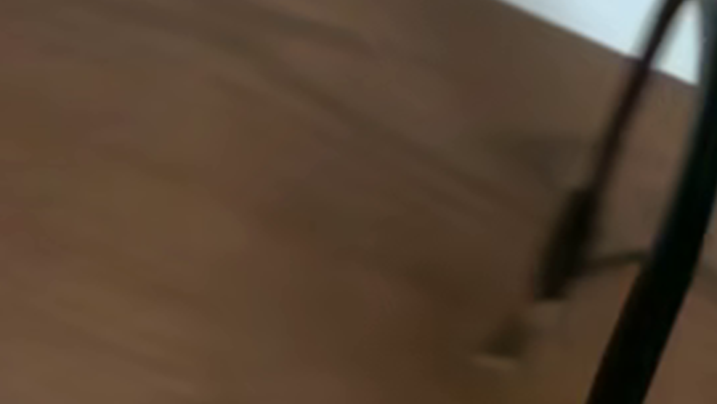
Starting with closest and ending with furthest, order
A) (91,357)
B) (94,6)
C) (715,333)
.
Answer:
1. (91,357)
2. (715,333)
3. (94,6)

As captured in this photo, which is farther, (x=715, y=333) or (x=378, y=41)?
(x=378, y=41)

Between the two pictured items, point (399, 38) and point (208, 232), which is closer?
point (208, 232)

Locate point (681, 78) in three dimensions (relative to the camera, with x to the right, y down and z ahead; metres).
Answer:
(0.218, -0.084, 0.556)

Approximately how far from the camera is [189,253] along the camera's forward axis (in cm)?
47.8

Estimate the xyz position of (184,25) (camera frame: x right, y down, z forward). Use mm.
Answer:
(-99, -104, 540)

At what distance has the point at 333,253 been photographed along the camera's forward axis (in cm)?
48.4

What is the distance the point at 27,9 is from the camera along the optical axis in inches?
21.06

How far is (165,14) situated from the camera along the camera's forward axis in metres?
0.54

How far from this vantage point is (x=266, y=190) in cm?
49.7

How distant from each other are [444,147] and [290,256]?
11.3 centimetres

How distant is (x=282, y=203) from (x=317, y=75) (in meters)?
0.09

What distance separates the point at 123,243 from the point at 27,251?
4.4cm

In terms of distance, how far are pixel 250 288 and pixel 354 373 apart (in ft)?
0.23

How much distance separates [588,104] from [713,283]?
0.454 feet

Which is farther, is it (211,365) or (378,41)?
(378,41)

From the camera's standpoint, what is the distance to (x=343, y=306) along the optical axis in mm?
471

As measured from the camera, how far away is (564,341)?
1.545 feet

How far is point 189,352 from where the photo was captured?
0.46 meters

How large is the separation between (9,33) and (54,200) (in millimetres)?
108

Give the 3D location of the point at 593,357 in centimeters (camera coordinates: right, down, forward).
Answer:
(13.1, 8.7, 46.8)

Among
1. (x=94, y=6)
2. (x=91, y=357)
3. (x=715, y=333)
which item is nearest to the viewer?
(x=91, y=357)

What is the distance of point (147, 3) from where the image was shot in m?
0.54
